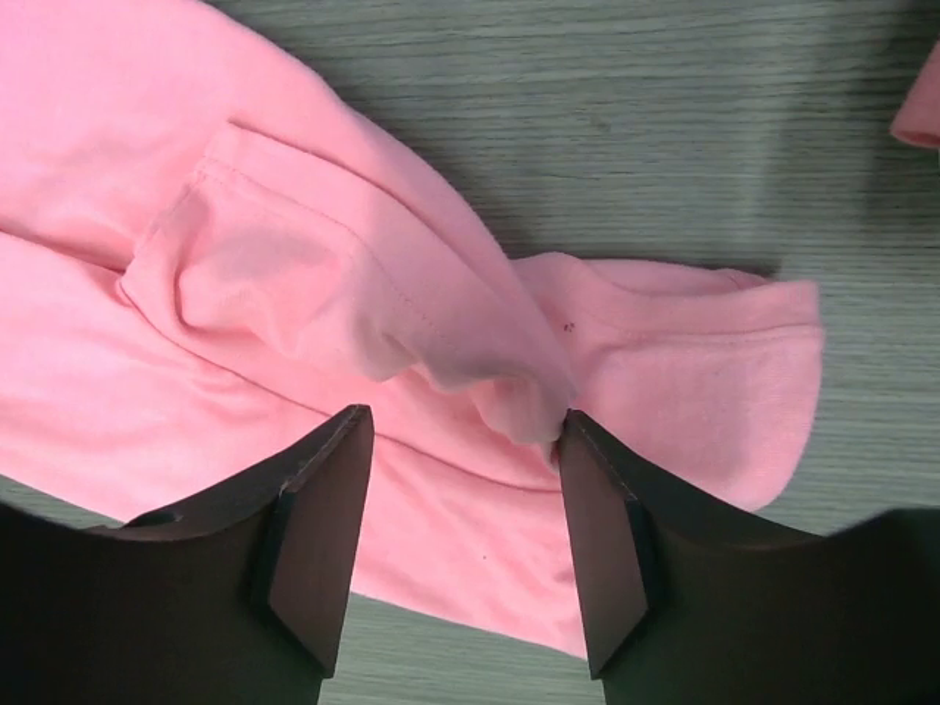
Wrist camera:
Estimate the straight-line distance from the gripper tips to the pink cloth at (232,265).
a) 7 centimetres
b) 21 centimetres
c) 10 centimetres
d) 14 centimetres
-> c
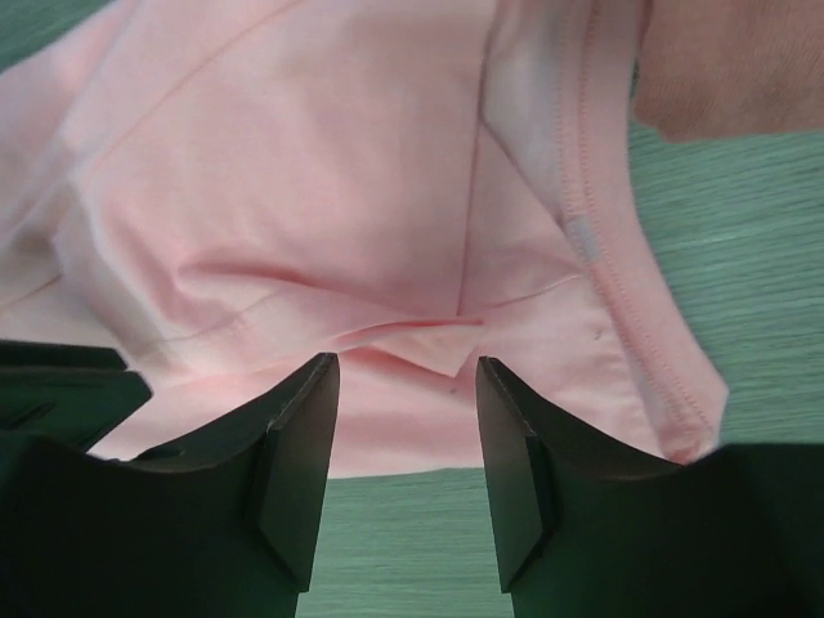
Estimate the straight-line distance from the gripper tips to the pink cloth at (728,67).
a) 20 centimetres
b) 10 centimetres
-> b
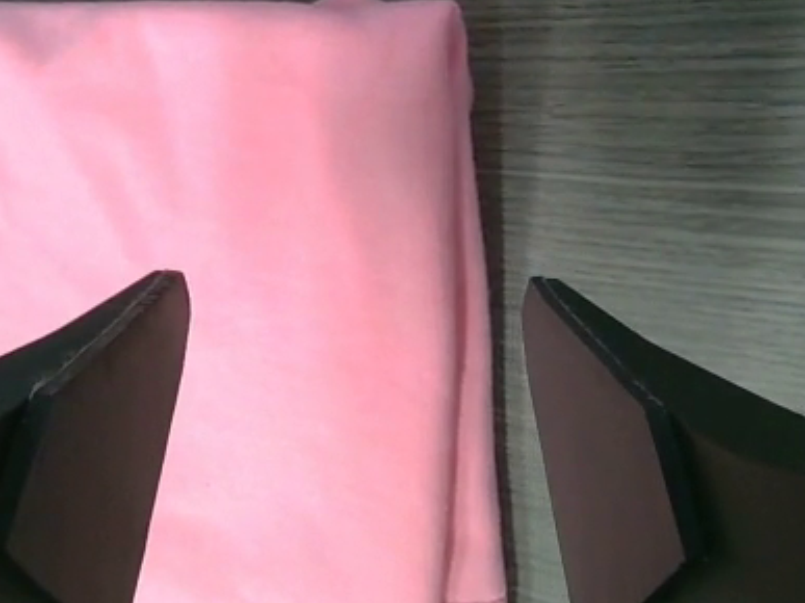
Estimate the straight-line distance from the gripper tips to the pink cloth at (271,150).
a) 6 centimetres
b) 2 centimetres
c) 4 centimetres
-> a
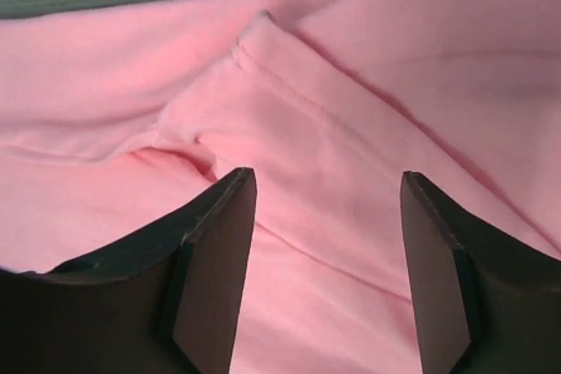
Estimate the straight-line distance from the gripper tips to the pink cloth at (540,65).
a) 8 centimetres
b) 18 centimetres
c) 4 centimetres
-> a
